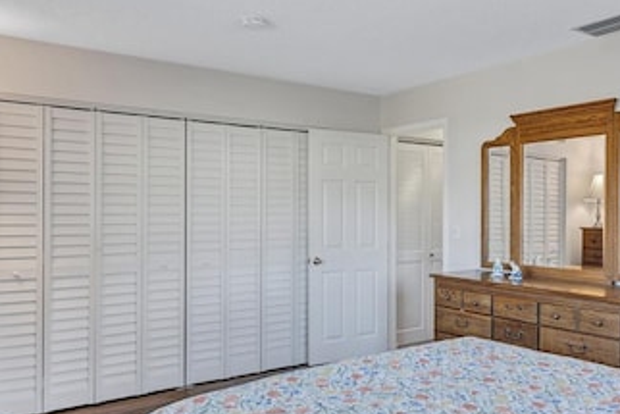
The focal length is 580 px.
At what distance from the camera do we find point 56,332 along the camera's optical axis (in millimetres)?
3946

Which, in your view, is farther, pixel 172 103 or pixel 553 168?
pixel 172 103

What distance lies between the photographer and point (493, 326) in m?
3.42

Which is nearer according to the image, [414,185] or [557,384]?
[557,384]

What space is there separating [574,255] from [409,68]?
176 centimetres

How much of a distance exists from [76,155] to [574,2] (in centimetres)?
316

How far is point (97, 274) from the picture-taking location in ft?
13.3

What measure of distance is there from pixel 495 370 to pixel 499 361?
0.14 metres

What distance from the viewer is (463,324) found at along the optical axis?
3.65 m

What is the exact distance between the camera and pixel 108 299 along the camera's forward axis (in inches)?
161

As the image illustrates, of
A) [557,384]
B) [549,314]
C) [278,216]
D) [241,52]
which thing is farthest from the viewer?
[278,216]

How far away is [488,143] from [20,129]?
9.98 ft

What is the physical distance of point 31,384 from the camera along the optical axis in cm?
388

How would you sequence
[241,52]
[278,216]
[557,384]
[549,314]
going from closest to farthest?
[557,384] < [549,314] < [241,52] < [278,216]

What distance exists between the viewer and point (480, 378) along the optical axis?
75.3 inches

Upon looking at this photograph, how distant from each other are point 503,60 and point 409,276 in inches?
91.4

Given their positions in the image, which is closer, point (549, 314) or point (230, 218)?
point (549, 314)

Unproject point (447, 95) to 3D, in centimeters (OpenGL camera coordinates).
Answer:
(110, 87, -443)

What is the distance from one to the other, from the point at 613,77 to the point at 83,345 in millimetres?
3739

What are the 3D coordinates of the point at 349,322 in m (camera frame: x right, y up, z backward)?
(0.36, -0.98, -4.83)

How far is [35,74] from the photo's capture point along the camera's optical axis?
3885 mm

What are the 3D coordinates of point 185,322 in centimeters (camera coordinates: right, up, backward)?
(-86, -84, -434)

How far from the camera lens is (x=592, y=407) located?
158 cm
